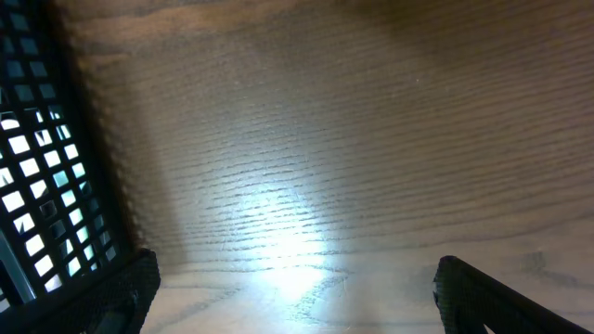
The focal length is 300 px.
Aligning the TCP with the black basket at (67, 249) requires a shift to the left.
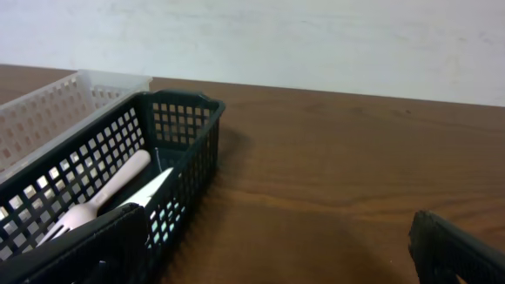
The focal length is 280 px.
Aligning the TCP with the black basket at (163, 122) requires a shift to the left.
